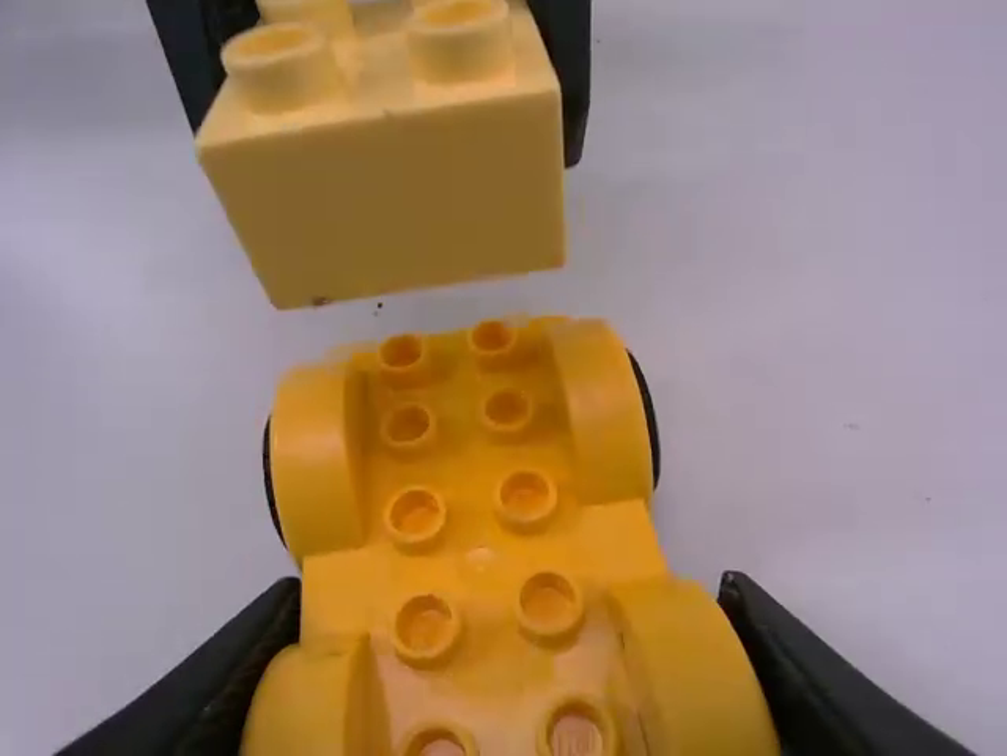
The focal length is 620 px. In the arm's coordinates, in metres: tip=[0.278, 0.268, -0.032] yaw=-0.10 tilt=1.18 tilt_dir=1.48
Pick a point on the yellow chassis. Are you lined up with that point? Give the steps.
Yellow chassis: pixel (480, 537)
Going straight down, the gripper lands at: (509, 611)
Error right in the picture ≈ -0.003 m
Error up in the picture ≈ 0.004 m
Picture right, in the arm's axes = (cos(yaw), sin(yaw)) = (cos(-0.10), sin(-0.10)) = (0.995, -0.100)
Picture up, in the arm's axes = (-sin(yaw), cos(yaw)) = (0.100, 0.995)
Move = error right × picture right + error up × picture up = -0.003 × (0.995, -0.100) + 0.004 × (0.100, 0.995) = (-0.003, 0.004) m
Target = tip + move = (0.278, 0.268) + (-0.003, 0.004) = (0.275, 0.272) m
Length of the move = √((-0.003)² + 0.004²) = 0.005 m
Lined up (within 0.02 m)? 0.005 < 0.02, so yes
